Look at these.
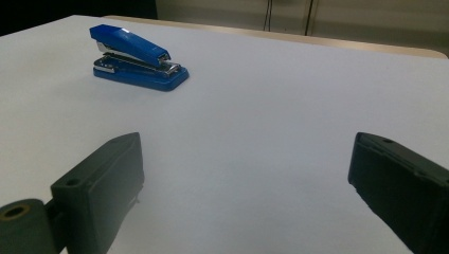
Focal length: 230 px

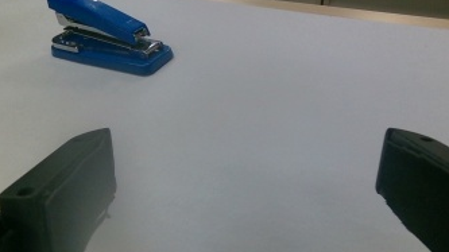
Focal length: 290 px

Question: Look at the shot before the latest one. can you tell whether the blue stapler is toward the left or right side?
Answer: left

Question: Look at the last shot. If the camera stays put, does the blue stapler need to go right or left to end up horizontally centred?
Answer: right

